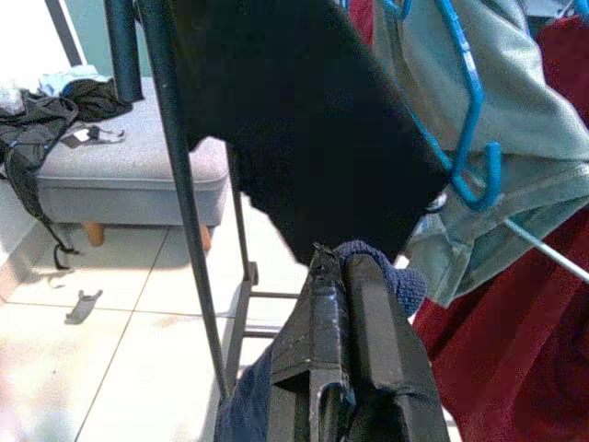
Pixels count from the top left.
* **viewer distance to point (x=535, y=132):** 9.6 in
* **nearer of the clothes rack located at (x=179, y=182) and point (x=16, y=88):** the clothes rack located at (x=179, y=182)
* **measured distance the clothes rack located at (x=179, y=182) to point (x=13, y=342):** 31.5 in
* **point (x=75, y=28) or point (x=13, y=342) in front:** point (x=13, y=342)
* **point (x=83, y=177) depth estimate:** 33.6 in
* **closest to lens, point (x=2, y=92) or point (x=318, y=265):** point (x=318, y=265)
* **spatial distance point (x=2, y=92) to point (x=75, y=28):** 18.4 in
